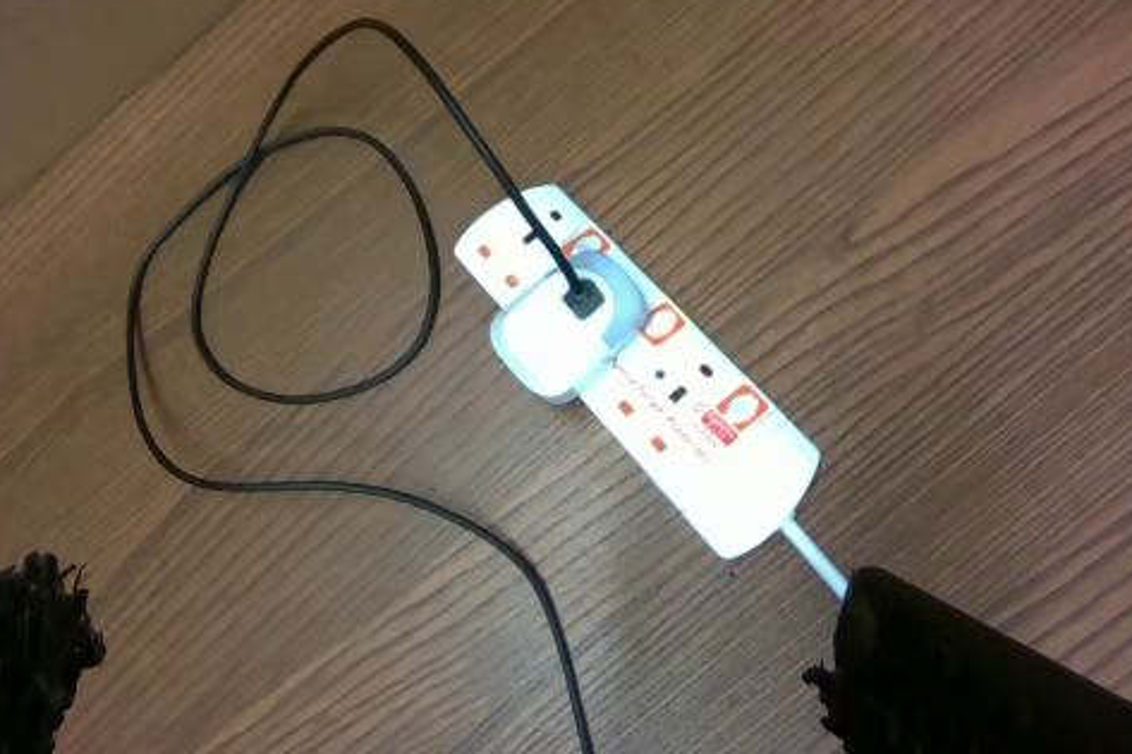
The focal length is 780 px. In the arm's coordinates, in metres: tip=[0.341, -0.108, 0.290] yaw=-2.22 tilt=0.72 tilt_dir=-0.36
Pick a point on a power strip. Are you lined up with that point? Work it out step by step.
Power strip: pixel (723, 453)
Spot straight below the gripper: (616, 543)
Offset right in the picture ~ 0.051 m
Offset up in the picture ~ 0.041 m
Picture right, in the arm's axes = (cos(yaw), sin(yaw)) = (cos(-2.22), sin(-2.22)) = (-0.605, -0.797)
Picture up, in the arm's axes = (-sin(yaw), cos(yaw)) = (0.797, -0.605)
Move = offset right * picture right + offset up * picture up = 0.051 * (-0.605, -0.797) + 0.041 * (0.797, -0.605) = (0.002, -0.065) m
New position = tip + move = (0.341, -0.108) + (0.002, -0.065) = (0.343, -0.173) m
Distance to move = sqrt(0.002**2 + (-0.065)**2) = 0.065 m
Lined up (within 0.02 m)? 0.065 >= 0.02, so no
